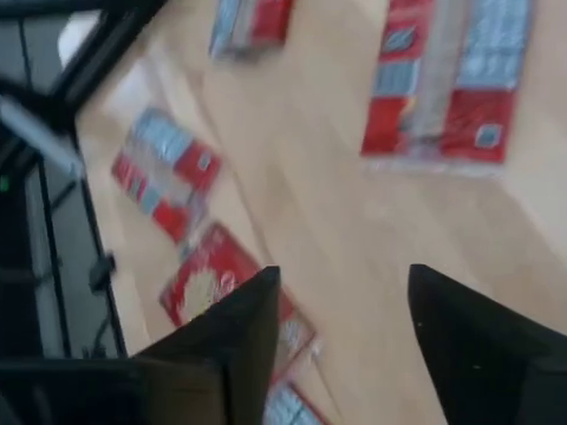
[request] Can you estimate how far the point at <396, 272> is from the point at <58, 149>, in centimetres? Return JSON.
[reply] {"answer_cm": 50.4}
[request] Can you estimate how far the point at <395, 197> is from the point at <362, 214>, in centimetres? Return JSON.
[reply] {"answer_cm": 2.9}
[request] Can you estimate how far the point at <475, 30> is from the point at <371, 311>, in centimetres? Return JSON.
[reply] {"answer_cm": 21.5}
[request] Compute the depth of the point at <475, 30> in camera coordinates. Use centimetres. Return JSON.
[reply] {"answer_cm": 25.9}
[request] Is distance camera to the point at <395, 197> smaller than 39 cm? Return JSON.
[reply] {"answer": true}
